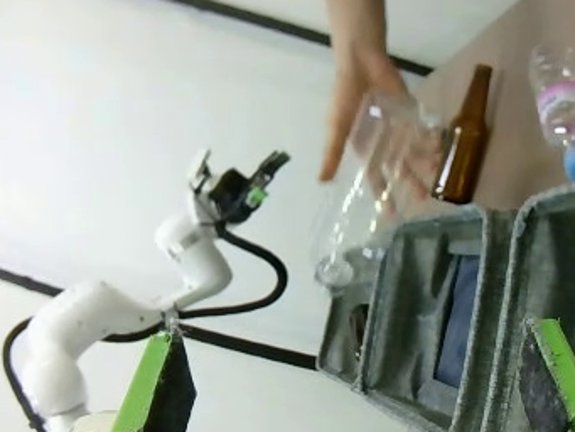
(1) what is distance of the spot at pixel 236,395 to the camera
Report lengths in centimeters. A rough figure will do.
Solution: 152
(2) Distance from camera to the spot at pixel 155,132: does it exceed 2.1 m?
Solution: Nope.
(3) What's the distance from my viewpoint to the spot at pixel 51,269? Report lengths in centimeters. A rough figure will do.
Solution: 151
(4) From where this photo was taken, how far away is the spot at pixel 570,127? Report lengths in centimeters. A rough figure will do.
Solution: 51
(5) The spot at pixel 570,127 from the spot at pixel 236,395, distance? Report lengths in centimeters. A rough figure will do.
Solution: 121
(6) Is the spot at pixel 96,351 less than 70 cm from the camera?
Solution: Nope.
